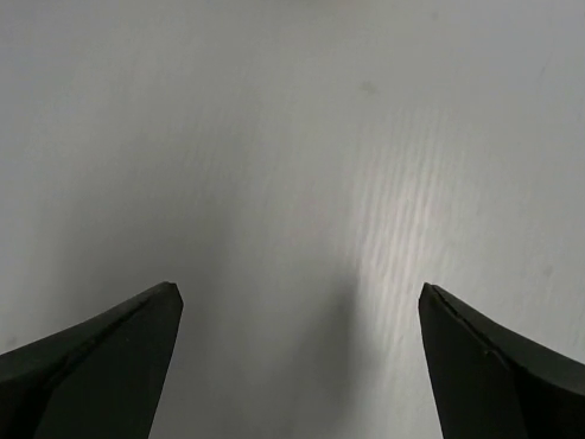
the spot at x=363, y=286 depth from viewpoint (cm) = 21.1
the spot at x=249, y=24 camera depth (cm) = 22.2
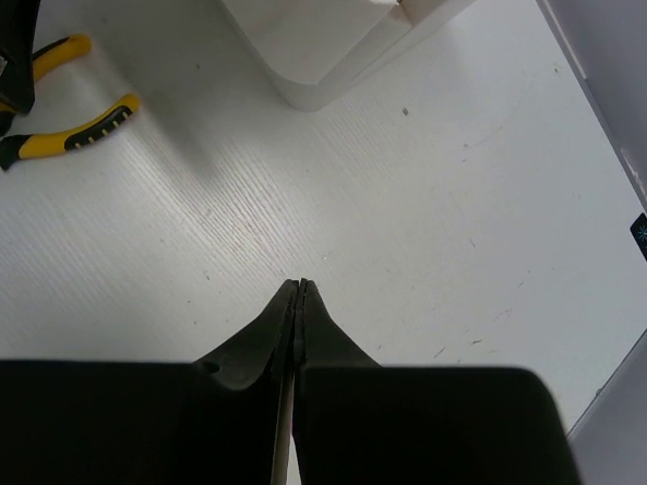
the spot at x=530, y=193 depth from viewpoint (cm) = 45.2
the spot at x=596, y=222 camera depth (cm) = 48.8
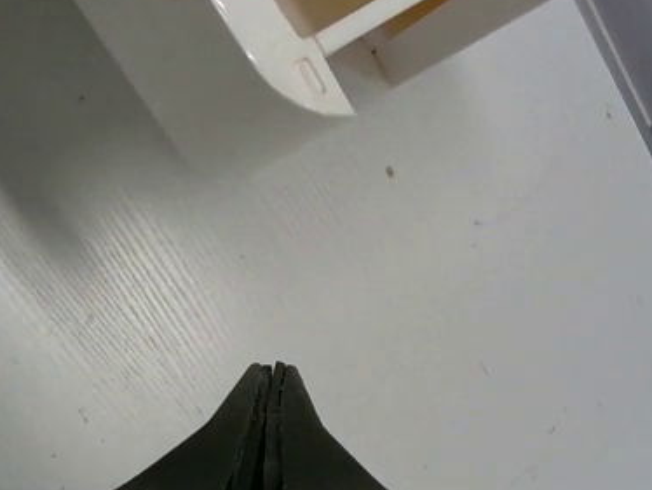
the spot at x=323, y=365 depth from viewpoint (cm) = 40.1
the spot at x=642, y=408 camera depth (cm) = 51.7
